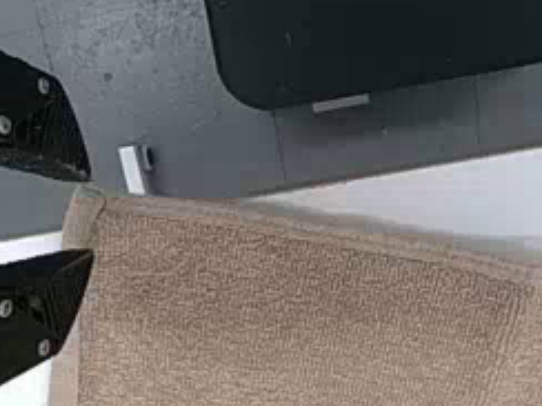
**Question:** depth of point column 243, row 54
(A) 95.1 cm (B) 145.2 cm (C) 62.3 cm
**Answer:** (C) 62.3 cm

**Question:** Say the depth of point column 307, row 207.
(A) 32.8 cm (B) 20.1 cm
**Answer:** (B) 20.1 cm

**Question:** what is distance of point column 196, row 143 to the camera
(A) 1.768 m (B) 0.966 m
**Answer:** (B) 0.966 m

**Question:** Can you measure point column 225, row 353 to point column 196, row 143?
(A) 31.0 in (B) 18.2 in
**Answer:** (A) 31.0 in

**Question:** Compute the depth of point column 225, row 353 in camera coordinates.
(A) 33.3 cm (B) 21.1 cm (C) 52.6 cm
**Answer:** (B) 21.1 cm

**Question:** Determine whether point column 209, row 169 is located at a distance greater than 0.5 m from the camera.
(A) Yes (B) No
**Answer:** (A) Yes

